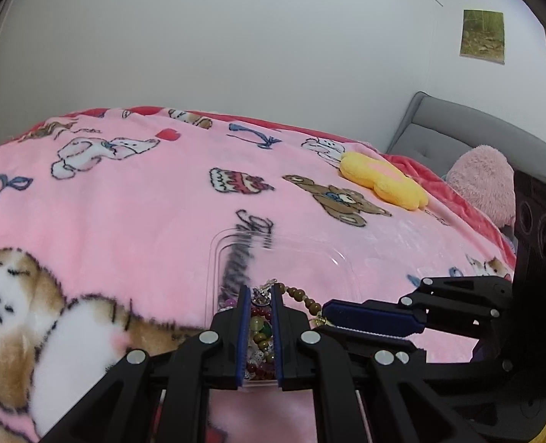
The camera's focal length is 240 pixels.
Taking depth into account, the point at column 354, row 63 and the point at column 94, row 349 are 155.2 cm apart.
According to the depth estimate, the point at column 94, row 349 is 10.6 cm from the camera.
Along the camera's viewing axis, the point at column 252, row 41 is 94.6 cm out.
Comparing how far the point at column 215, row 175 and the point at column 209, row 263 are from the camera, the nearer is the point at column 209, row 263.
